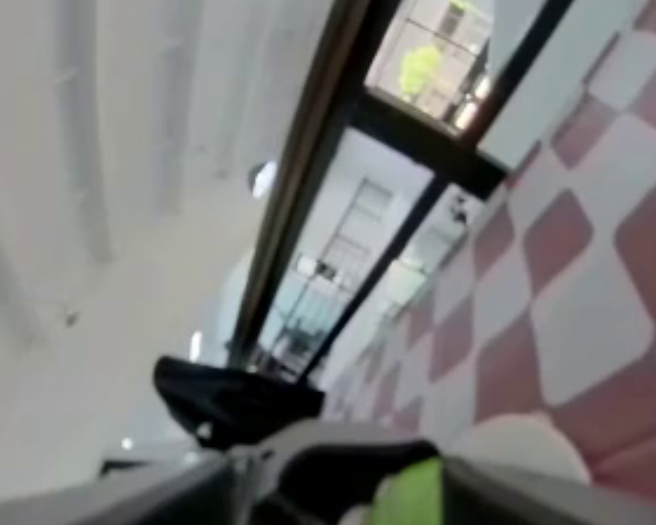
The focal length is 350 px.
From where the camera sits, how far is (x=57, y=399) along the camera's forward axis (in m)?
3.42

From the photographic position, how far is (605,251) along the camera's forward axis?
0.18 m

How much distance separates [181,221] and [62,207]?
1.94 m

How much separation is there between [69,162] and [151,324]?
2215 mm

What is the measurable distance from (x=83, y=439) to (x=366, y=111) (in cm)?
472.4

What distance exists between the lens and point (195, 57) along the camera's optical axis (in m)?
3.84

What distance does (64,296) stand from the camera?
369.9cm

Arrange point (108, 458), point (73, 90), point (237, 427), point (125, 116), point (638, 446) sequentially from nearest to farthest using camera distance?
1. point (638, 446)
2. point (108, 458)
3. point (237, 427)
4. point (73, 90)
5. point (125, 116)

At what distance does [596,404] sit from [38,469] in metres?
5.08

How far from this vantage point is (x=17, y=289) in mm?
2941

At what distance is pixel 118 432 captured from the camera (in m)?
3.58

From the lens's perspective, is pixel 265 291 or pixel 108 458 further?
pixel 265 291

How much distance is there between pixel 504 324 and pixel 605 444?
5.35 inches

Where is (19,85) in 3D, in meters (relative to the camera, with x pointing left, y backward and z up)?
(2.447, -2.165, 1.477)

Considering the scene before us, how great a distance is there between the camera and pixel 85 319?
3936 millimetres

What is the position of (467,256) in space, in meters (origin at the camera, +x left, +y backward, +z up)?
(-0.160, -0.391, 0.008)

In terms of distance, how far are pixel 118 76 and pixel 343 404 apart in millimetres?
3812

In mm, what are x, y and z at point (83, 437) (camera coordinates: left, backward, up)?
(2914, -3379, -2022)

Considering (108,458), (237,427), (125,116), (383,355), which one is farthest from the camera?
(125,116)

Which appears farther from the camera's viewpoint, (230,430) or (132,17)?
(132,17)

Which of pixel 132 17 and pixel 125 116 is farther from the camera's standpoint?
pixel 125 116

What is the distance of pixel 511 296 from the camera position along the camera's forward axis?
0.860 feet

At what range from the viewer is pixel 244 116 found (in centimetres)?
544.9
